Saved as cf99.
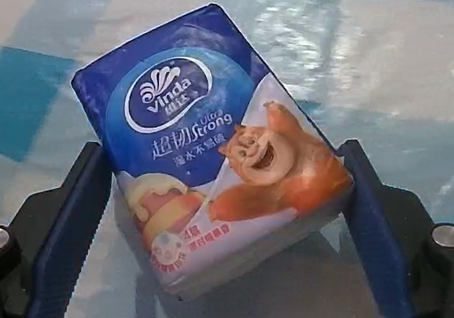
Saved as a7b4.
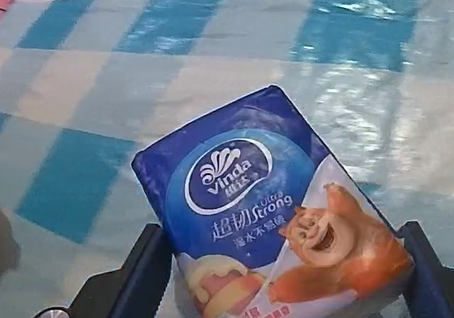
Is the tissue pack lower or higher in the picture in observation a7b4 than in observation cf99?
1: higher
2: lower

2

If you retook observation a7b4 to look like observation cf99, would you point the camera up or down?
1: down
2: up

1

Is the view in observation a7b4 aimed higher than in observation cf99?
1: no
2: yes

2

